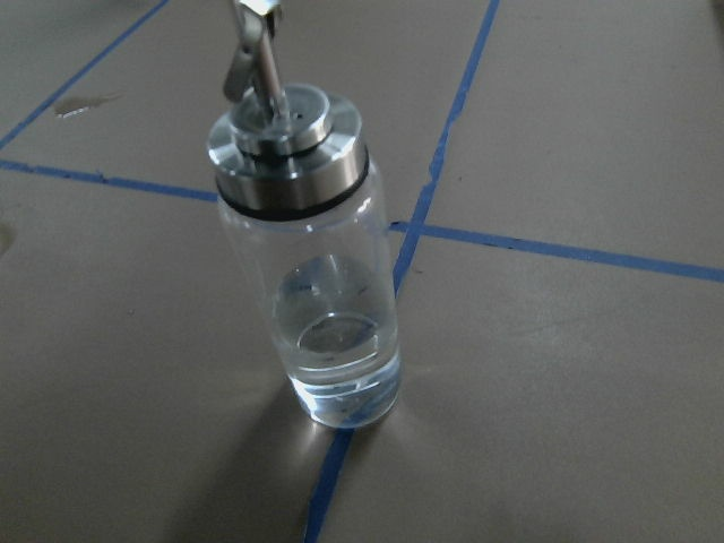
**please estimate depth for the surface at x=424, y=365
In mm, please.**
Estimated at 295 mm.

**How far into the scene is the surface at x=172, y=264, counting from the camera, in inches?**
Approximately 14.3 in.

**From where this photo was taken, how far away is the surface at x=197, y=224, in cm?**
Looks like 38.5 cm.

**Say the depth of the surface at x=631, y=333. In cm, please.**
The surface at x=631, y=333 sits about 29.8 cm away.

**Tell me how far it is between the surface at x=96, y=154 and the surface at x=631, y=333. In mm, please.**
~436 mm

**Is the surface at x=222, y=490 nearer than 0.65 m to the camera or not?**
yes

